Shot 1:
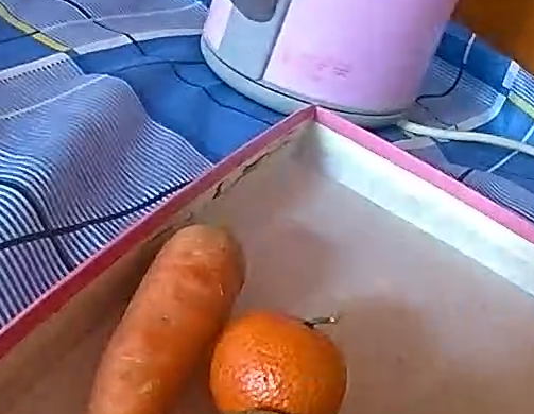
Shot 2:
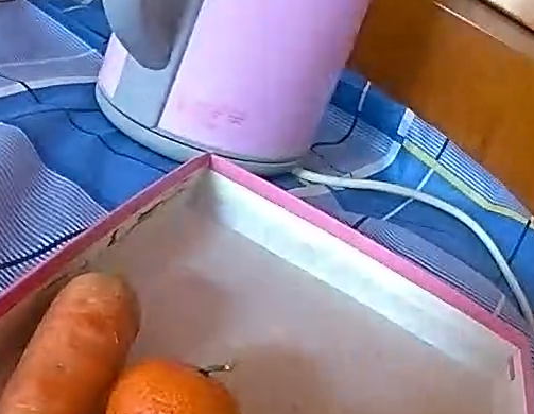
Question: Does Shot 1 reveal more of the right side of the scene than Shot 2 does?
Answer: No.

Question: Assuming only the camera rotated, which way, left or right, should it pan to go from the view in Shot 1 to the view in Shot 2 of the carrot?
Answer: Right.

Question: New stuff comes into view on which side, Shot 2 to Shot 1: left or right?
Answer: Left.

